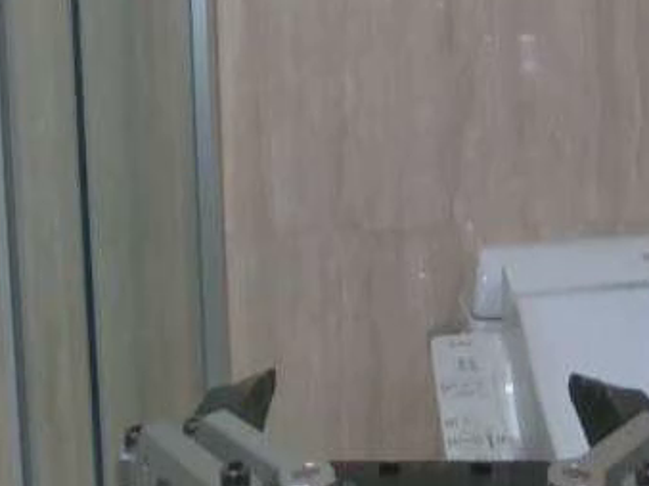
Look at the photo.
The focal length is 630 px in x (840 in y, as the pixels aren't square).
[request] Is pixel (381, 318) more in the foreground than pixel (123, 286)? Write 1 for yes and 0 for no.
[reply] 0
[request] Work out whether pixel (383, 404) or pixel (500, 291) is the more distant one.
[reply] pixel (383, 404)
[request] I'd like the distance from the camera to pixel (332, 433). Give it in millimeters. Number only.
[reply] 985
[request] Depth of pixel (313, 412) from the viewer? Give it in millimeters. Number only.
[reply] 983
